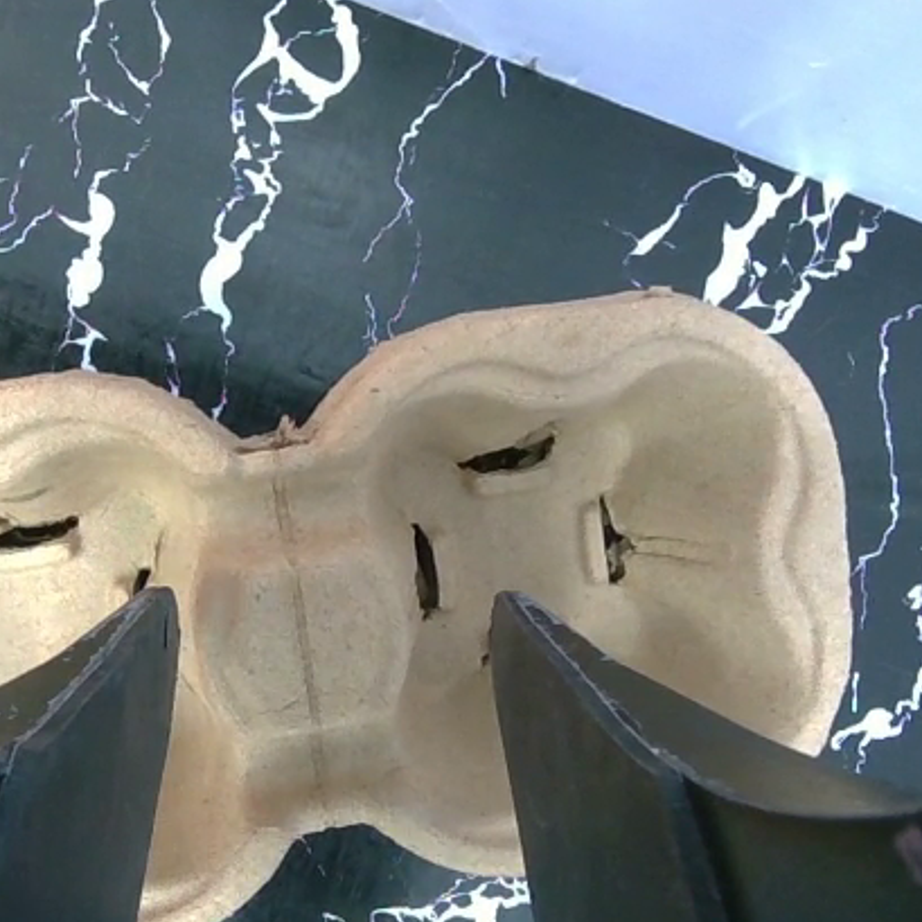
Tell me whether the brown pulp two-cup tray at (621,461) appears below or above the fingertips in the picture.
above
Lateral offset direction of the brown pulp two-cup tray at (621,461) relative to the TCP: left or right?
right
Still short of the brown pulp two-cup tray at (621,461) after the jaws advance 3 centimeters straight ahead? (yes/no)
yes
